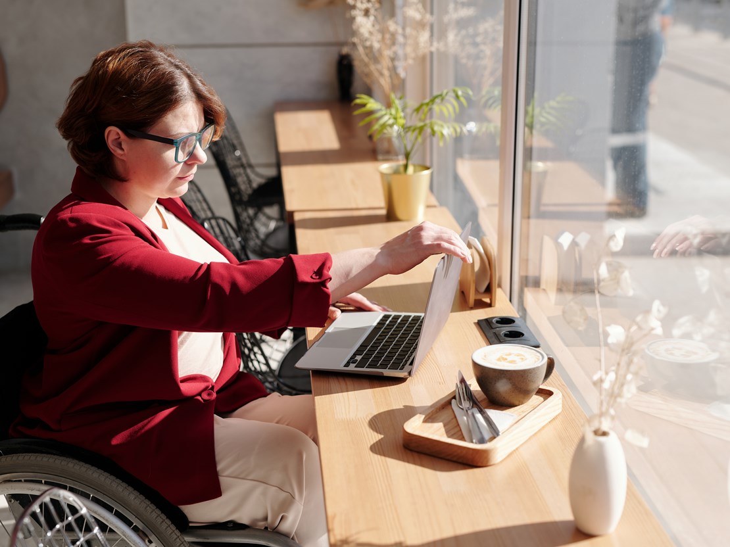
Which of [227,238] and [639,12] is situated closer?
[639,12]

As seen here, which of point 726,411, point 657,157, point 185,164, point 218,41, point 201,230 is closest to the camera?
point 726,411

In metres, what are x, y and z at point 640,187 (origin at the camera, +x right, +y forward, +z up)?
(0.45, 1.23, 0.14)

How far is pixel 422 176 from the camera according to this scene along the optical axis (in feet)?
7.77

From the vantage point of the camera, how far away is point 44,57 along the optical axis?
476 cm

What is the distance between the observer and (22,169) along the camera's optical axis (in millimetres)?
4910

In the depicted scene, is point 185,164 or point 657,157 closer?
point 657,157

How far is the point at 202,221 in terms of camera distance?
2.06m

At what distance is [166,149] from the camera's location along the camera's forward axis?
1.47 metres

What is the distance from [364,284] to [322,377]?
20cm

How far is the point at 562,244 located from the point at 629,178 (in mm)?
377

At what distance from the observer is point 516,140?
1894 millimetres

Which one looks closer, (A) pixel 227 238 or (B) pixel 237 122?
(A) pixel 227 238

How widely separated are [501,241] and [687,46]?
0.97 meters

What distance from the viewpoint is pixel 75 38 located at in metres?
4.77

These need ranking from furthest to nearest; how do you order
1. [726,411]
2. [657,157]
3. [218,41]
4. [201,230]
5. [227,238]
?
1. [218,41]
2. [227,238]
3. [201,230]
4. [657,157]
5. [726,411]

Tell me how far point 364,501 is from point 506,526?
0.20m

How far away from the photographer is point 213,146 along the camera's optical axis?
346 centimetres

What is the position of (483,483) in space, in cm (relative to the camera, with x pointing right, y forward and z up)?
(17, 111, -31)

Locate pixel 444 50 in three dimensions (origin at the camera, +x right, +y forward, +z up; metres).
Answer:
(0.32, 3.05, 0.90)

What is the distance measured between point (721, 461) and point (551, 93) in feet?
3.06

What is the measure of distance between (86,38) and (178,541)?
426cm

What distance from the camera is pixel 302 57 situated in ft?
15.5
